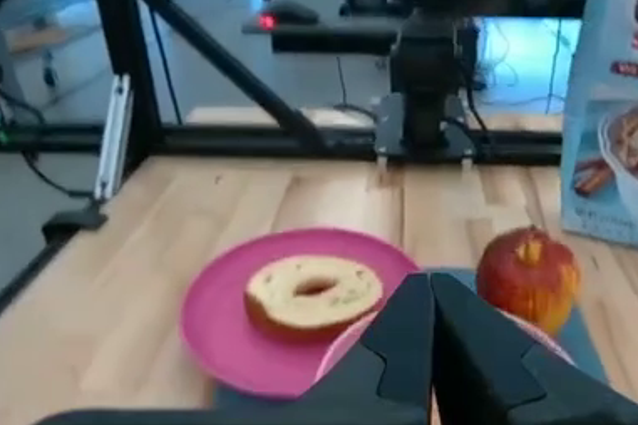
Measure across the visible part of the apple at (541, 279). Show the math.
Physical size ≈ 7.1 cm
Edges: (484, 250), (575, 297)
Apparent size = √((575 − 484)² + (297 − 250)²) = 102 px
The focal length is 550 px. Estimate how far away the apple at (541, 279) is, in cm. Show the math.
Distance = focal length × physical size ÷ apparent size = 550 × 7.1 ÷ 102 = 38.3 cm
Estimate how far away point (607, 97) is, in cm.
49.2
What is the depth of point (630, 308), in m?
0.464
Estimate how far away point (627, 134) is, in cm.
49.9
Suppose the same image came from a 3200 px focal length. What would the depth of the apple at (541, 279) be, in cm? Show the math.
Distance = focal length × physical size ÷ apparent size = 3200 × 7.1 ÷ 102 = 222.7 cm
